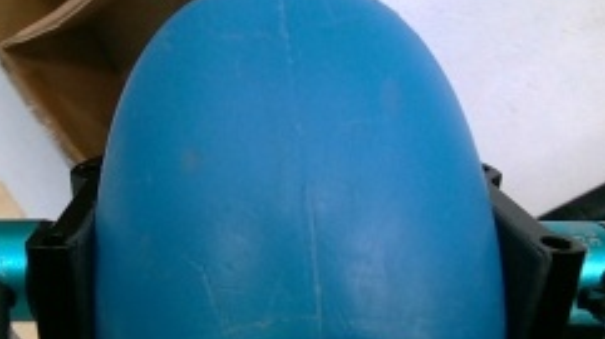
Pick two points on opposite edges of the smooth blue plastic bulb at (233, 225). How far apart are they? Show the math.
Physical size ≈ 5.8 cm
Endpoints: (96, 244), (484, 192)
Size in the image = sqrt((484 - 96)^2 + (244 - 192)^2) = 391 px
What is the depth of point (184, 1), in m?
0.372
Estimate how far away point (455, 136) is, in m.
0.083
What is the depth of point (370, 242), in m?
0.070
